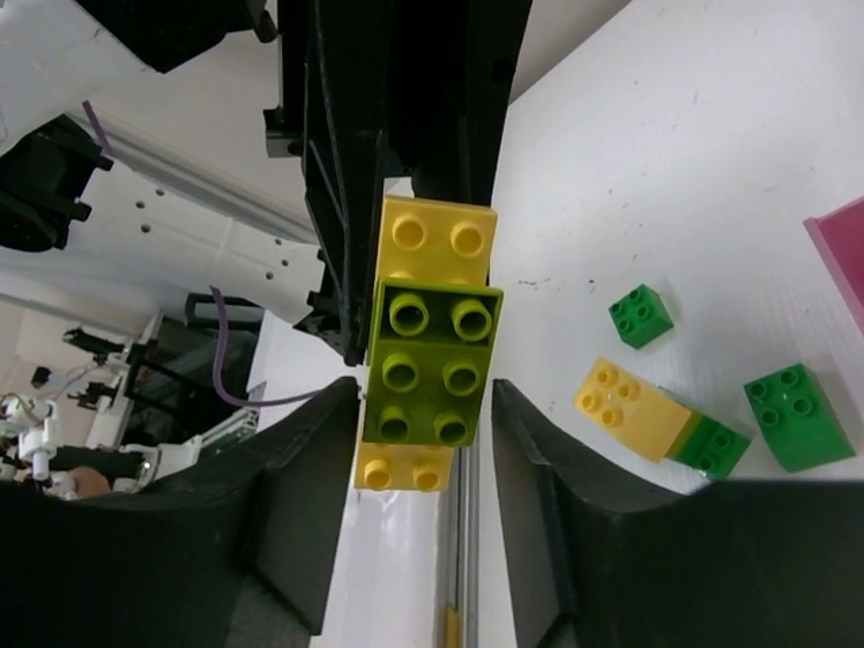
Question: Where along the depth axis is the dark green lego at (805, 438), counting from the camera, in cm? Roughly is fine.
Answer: 26 centimeters, roughly.

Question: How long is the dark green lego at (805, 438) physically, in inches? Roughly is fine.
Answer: It's 2 inches long.

